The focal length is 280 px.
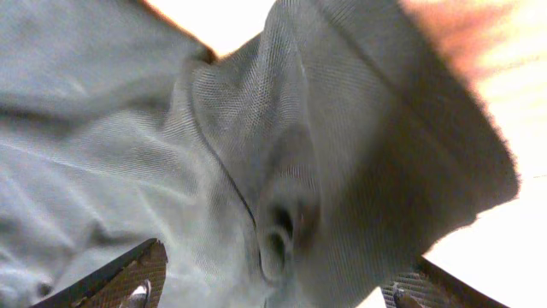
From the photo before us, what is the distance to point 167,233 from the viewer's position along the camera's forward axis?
0.19 meters

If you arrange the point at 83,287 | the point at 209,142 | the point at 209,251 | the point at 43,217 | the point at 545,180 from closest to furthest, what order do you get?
the point at 83,287 < the point at 545,180 < the point at 209,142 < the point at 209,251 < the point at 43,217

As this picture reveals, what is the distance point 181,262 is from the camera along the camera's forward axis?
196 mm

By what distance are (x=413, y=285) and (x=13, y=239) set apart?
1.155ft

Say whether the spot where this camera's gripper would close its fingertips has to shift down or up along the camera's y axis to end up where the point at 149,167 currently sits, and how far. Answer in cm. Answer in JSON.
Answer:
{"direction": "up", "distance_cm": 2.6}

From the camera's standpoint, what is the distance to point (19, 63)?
6.66 inches

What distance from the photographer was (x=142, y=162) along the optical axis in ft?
0.56

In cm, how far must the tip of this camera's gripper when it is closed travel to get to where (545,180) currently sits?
11.2

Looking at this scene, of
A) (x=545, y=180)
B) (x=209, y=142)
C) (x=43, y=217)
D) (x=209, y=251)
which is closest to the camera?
(x=545, y=180)

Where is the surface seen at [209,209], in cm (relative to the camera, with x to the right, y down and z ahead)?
(-3.7, 3.4, 16.8)

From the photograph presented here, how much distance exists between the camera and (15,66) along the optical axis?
0.17 metres

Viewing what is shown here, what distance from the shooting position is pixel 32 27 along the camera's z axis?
15.5 centimetres

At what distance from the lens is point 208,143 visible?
0.497ft

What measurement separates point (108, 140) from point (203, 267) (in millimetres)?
104

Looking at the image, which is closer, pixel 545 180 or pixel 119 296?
pixel 119 296

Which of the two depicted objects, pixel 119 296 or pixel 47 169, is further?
pixel 47 169

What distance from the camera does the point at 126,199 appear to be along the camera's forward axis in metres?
0.20

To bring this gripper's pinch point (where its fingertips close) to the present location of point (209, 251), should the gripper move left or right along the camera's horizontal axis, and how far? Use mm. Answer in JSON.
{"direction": "left", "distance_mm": 40}

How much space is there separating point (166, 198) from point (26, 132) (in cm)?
11.2

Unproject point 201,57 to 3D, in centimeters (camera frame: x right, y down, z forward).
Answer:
(-3.6, -4.9, 14.2)

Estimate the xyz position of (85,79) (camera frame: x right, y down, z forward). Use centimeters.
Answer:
(-11.1, -4.4, 16.5)

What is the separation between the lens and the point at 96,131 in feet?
0.58

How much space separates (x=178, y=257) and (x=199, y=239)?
3.1 centimetres

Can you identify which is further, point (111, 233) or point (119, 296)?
point (111, 233)

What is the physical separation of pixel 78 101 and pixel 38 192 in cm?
11.3

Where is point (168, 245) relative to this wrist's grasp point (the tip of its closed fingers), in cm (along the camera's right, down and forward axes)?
(-7.2, 3.1, 10.1)

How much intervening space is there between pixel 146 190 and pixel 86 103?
2.61 inches
